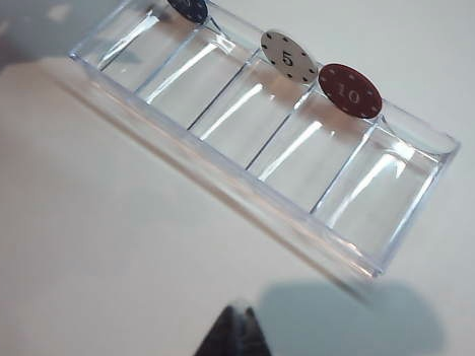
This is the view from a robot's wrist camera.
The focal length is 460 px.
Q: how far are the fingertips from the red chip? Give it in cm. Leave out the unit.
16.5
